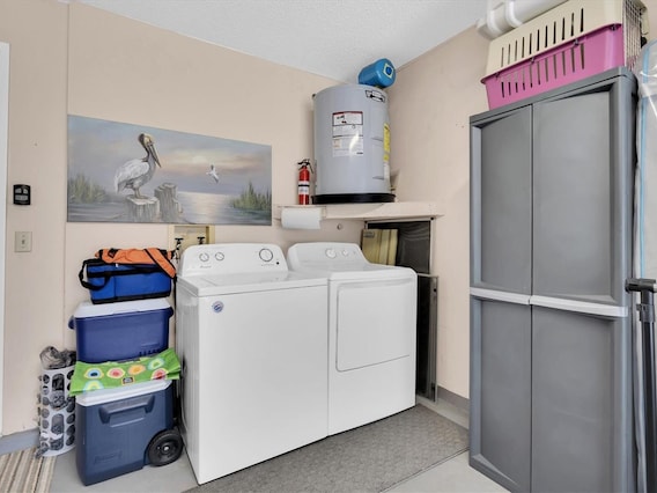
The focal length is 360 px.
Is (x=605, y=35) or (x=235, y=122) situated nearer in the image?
(x=605, y=35)

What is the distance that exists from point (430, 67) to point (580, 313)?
2042 millimetres

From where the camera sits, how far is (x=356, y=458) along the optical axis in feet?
6.39

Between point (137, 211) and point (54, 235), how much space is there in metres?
0.44

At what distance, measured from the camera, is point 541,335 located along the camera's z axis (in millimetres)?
1541

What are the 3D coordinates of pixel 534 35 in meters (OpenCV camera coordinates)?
(0.95, -0.97, 1.60)

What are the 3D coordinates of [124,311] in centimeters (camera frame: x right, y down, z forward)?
(-110, 35, 200)

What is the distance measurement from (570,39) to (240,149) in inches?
80.7

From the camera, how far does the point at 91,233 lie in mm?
2226

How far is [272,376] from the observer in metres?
1.91

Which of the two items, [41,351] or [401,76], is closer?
[41,351]

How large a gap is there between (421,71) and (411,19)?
1.76 ft

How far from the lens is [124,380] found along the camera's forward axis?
1852 mm

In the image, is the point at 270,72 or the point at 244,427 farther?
the point at 270,72

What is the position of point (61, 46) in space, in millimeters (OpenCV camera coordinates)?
(-1528, -1148, 2143)

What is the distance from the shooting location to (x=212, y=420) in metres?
1.76

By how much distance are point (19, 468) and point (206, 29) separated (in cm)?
271

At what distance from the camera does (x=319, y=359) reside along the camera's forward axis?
2065 mm

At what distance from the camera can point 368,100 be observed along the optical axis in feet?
8.28

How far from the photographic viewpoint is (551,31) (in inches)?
60.9

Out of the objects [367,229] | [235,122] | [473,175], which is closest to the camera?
[473,175]

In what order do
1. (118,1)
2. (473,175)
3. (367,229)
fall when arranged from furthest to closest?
(367,229), (118,1), (473,175)

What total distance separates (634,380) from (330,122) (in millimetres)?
2196
